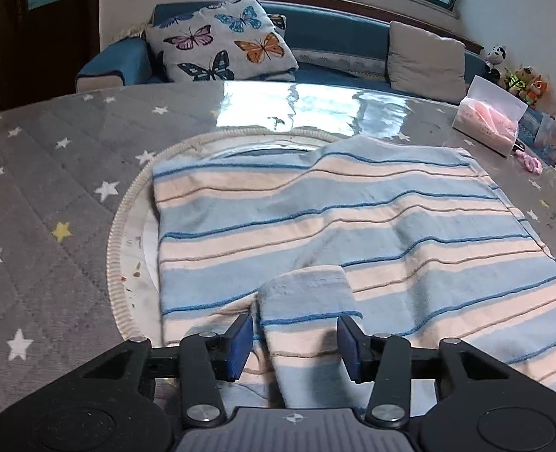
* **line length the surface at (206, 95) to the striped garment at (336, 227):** 31.0 cm
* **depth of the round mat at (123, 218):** 24.3 cm
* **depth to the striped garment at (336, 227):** 26.2 cm
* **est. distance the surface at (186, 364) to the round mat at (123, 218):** 19.7 cm
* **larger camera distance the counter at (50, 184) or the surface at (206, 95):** The surface at (206, 95)
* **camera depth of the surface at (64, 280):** 19.3 cm
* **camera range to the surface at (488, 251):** 26.0 cm
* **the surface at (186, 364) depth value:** 8.2 cm
